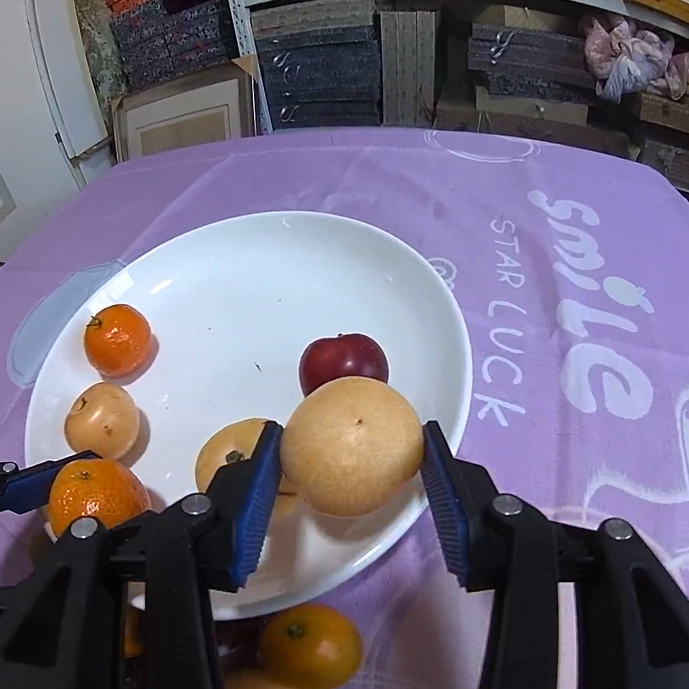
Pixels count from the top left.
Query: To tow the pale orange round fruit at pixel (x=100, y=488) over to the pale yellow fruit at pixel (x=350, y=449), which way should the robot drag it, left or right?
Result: right
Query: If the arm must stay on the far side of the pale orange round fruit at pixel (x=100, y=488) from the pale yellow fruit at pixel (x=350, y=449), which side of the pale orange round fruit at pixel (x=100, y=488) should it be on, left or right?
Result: left
